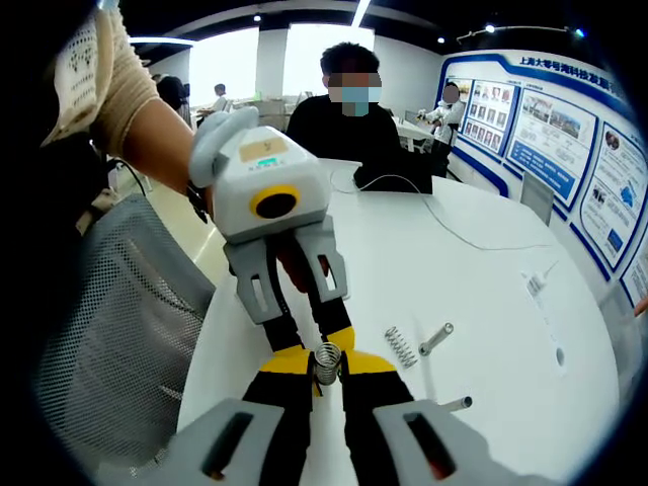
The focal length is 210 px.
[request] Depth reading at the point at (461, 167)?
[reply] 280.4 centimeters
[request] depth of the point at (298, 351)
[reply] 13.2 centimeters
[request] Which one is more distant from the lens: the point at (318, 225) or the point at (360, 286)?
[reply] the point at (360, 286)
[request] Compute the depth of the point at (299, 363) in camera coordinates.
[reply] 8.5 centimeters
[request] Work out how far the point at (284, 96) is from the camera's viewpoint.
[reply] 337.4 centimeters
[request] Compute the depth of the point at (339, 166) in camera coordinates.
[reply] 61.2 centimeters
